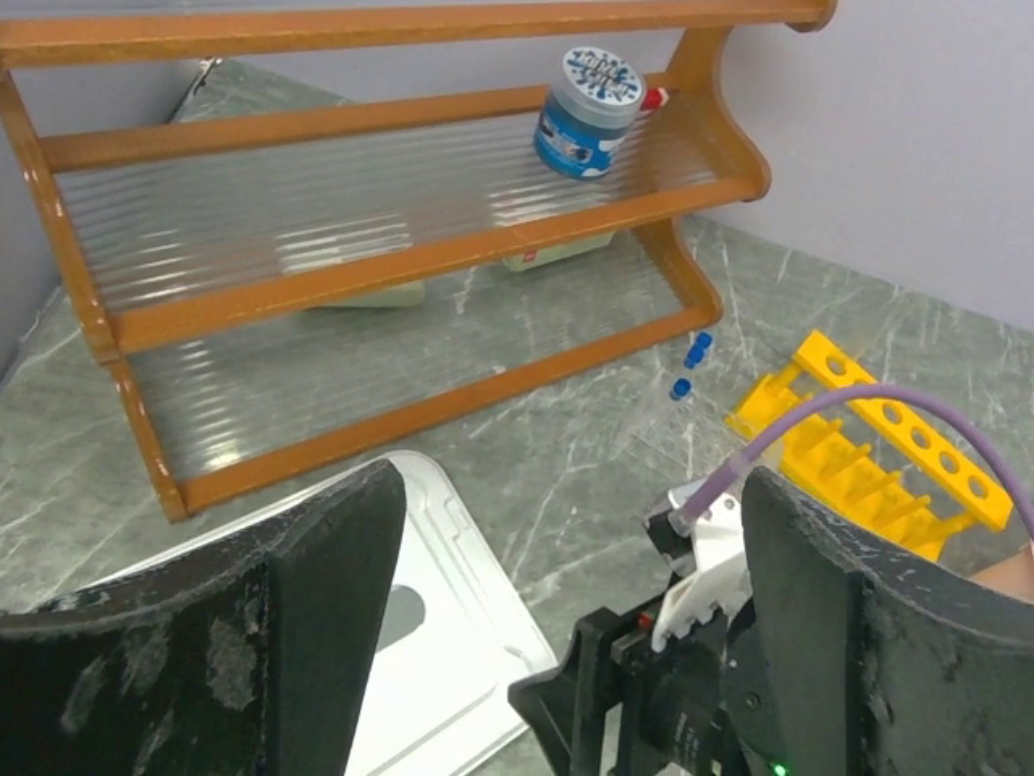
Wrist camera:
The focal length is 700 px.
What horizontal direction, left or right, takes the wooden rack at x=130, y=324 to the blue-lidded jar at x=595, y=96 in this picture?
right

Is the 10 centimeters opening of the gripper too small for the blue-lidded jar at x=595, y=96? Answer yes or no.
no

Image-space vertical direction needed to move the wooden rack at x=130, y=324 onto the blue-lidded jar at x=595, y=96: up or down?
up

